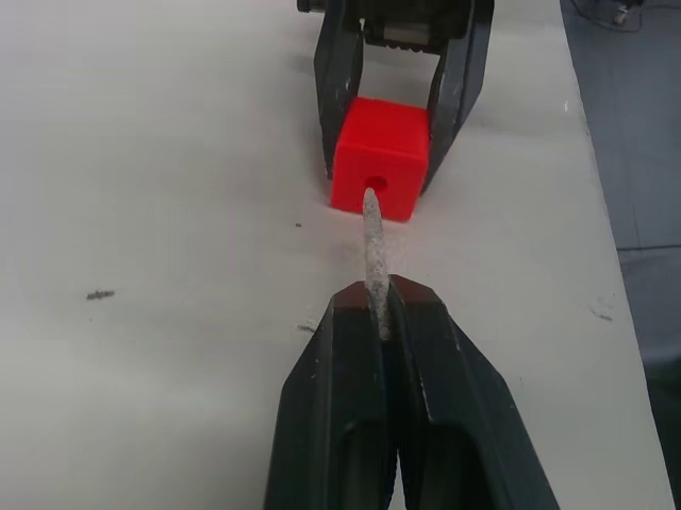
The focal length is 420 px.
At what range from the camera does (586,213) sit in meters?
0.172

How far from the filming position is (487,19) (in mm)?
151

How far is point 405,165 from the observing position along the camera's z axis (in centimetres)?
13.8

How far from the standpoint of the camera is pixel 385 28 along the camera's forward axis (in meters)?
0.166

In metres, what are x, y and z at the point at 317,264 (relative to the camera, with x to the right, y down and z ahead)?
(-0.008, 0.003, 0.146)

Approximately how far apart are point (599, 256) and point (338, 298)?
12.7 centimetres

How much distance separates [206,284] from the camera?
0.451 feet

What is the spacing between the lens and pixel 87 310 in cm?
12.9

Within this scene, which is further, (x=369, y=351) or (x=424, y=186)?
(x=424, y=186)

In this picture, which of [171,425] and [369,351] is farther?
[171,425]

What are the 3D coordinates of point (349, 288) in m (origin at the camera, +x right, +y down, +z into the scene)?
(0.002, 0.007, 0.085)

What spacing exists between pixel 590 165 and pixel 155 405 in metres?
0.199

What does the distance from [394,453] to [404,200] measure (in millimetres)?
99

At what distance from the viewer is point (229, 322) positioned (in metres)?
0.130

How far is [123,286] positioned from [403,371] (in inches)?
4.19

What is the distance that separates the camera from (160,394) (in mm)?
116

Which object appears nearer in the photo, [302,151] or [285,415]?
[285,415]

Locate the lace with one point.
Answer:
[372, 250]
